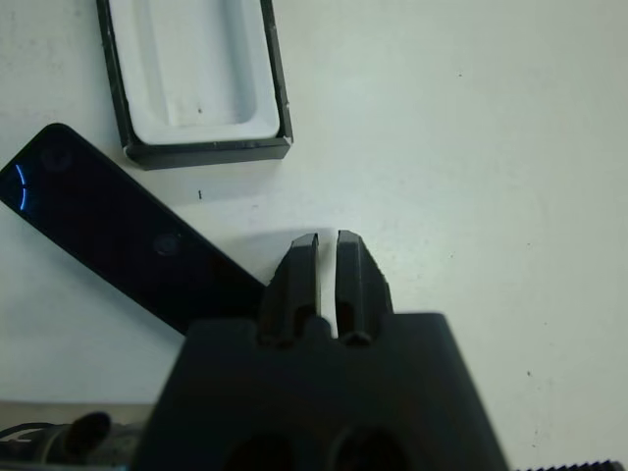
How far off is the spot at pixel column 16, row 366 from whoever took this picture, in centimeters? 9.3 cm
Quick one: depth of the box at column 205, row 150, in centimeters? 8.9 cm
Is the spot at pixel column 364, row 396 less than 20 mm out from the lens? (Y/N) N
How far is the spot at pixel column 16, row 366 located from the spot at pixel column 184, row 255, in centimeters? 6.7 cm
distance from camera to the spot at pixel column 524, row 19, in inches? 5.6 in
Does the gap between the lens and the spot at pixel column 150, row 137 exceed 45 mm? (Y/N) Y
